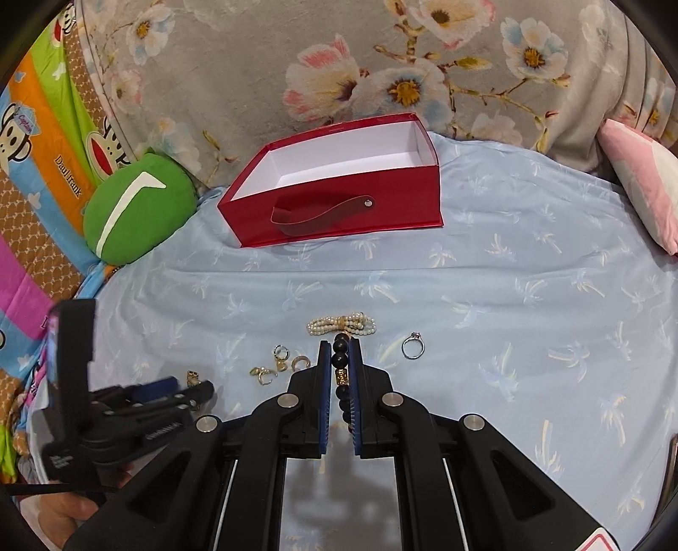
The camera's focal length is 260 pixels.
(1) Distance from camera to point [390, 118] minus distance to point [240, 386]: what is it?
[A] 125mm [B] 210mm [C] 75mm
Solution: [B]
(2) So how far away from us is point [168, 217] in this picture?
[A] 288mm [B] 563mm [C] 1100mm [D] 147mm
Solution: [B]
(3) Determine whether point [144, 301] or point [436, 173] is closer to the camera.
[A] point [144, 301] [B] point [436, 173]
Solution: [B]
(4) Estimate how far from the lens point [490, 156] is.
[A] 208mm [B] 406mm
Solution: [B]
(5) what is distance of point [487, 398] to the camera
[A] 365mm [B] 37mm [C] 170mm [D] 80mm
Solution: [C]
